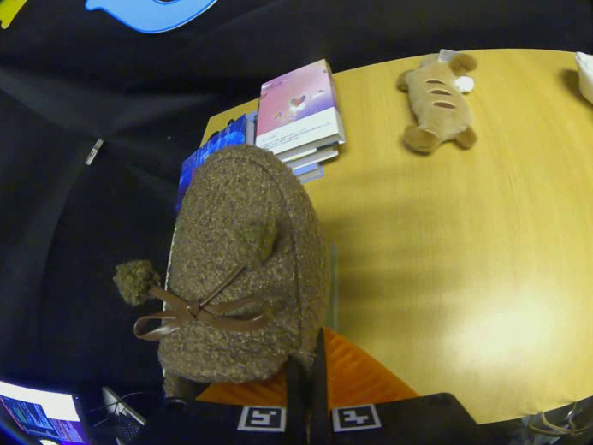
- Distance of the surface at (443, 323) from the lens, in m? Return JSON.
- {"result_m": 0.321}
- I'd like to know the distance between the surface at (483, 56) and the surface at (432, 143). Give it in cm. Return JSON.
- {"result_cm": 33.7}
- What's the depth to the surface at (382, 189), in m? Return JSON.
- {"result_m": 0.442}
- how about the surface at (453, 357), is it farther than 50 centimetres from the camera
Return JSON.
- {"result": false}
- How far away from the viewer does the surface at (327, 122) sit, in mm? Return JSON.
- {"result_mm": 423}
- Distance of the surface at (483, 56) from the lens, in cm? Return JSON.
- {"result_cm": 40.1}
